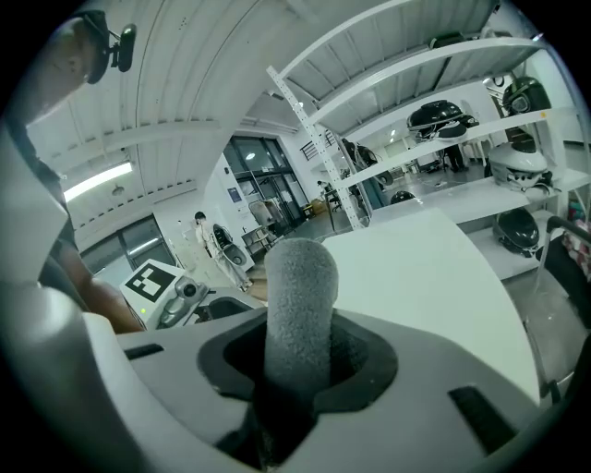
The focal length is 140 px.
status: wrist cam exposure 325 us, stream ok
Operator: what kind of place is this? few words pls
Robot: Indoor workshop or lab
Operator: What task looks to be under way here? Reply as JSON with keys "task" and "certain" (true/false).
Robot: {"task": "holding or handling a grey rounded cylindrical object near a white surface", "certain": false}
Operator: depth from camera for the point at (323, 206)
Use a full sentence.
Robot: From where the picture was taken, the point at (323, 206) is about 5.64 m away.
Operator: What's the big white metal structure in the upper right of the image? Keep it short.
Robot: A shelving rack
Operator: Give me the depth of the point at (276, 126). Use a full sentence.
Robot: From the viewpoint of this photo, the point at (276, 126) is 5.30 m away.
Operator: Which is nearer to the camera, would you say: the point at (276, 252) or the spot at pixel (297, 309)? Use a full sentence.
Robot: Weighing the point at (276, 252) against the spot at pixel (297, 309) for camera distance, the nearer is the spot at pixel (297, 309).
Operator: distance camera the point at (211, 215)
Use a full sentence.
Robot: The z-distance from the camera to the point at (211, 215) is 3.20 m.
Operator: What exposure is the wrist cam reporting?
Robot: The wrist cam is reporting an exposure of 325 us.
